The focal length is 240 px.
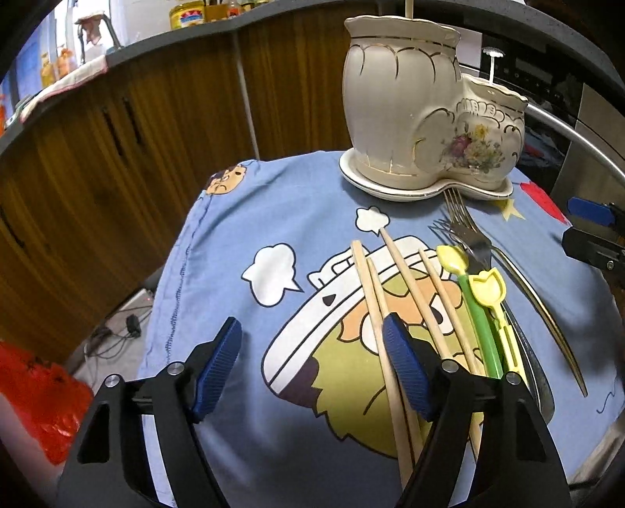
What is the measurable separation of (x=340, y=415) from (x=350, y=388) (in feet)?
0.050

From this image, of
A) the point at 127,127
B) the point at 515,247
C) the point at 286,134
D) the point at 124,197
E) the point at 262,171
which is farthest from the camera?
the point at 286,134

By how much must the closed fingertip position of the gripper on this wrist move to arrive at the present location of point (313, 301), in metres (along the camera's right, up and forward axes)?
(0.001, 0.010, 0.010)

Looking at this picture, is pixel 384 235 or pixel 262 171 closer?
pixel 384 235

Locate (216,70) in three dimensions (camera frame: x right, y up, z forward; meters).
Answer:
(-0.290, 0.567, 0.517)

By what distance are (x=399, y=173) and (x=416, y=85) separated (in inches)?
2.81

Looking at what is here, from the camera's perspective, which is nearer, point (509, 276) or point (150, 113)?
point (509, 276)

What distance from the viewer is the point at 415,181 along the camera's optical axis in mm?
170

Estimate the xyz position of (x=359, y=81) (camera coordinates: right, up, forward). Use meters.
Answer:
(0.031, 0.116, 0.124)

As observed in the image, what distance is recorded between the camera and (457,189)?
0.180 meters

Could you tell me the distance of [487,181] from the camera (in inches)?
6.46

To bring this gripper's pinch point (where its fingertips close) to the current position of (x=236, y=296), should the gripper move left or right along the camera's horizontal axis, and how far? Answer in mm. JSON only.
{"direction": "left", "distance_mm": 47}

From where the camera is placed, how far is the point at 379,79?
0.115 meters

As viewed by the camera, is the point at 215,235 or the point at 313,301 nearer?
the point at 313,301

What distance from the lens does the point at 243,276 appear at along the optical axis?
15.2 centimetres

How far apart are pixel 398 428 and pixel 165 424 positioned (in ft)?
0.325

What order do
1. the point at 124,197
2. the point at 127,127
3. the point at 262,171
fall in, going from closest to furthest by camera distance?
the point at 262,171
the point at 127,127
the point at 124,197

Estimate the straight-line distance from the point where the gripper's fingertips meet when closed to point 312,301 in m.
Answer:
0.014

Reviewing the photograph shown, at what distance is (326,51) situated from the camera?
0.389 meters

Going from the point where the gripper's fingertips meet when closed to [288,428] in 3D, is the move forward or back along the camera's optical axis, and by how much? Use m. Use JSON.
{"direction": "back", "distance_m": 0.037}

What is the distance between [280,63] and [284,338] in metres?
0.669

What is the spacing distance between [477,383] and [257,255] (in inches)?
5.78

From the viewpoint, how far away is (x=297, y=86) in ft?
1.674

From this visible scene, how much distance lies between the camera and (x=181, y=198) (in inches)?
26.37

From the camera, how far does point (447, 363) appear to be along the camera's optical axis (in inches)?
2.73

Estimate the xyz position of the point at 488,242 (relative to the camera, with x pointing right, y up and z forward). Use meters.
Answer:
(0.132, 0.012, 0.147)

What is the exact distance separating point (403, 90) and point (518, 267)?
15.9cm
